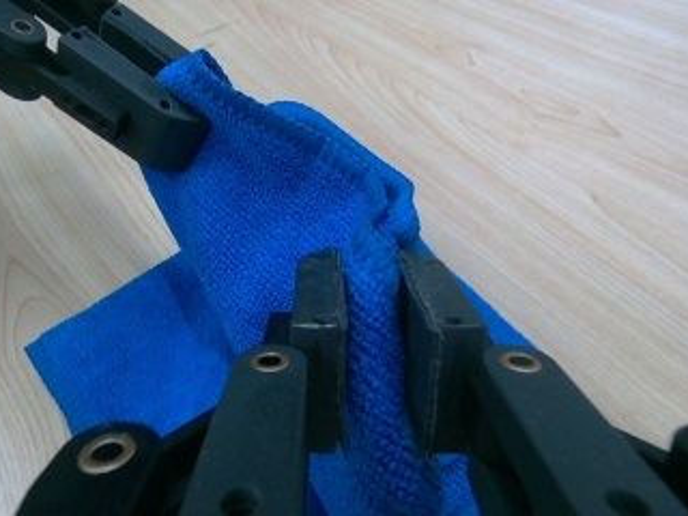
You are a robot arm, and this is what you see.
| range to the surface at 61,218 | 23.2 centimeters |
| the surface at 188,226 distance from lens | 13.5 centimeters |
| the surface at 650,271 ↔ the surface at 117,224 distance | 24.3 centimeters |
| the surface at 557,93 vs the surface at 650,271 depth delta | 8.0 centimeters |
| depth at the surface at 117,224 | 22.8 centimeters |
| depth of the surface at 299,59 | 31.6 centimeters |
| the surface at 87,216 camera distance | 23.2 centimeters |
